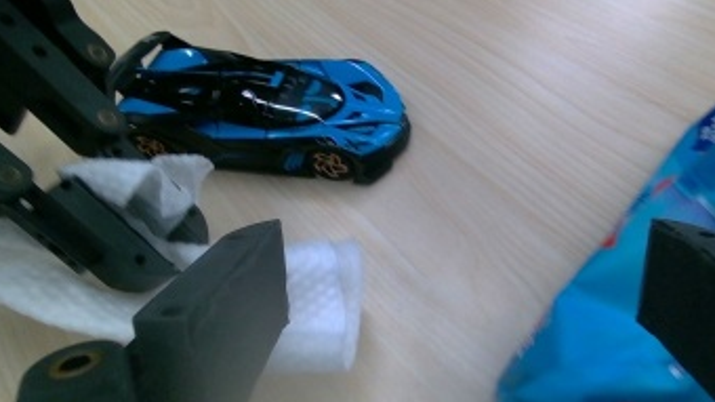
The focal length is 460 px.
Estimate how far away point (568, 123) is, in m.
0.251
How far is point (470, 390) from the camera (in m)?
0.165
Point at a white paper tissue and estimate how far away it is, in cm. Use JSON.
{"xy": [24, 278], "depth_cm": 12.7}
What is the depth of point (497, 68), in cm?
28.1
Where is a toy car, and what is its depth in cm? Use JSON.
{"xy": [303, 116], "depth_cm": 21.7}
